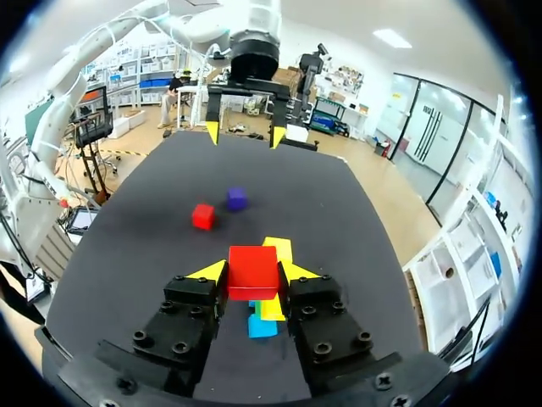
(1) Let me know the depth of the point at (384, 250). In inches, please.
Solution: Around 13.1 inches.
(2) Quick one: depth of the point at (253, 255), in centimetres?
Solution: Around 10.9 centimetres.
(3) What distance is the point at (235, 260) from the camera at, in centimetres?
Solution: Around 10.5 centimetres.
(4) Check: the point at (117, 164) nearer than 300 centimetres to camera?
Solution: Yes.
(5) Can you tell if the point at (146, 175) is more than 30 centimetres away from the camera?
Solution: Yes.
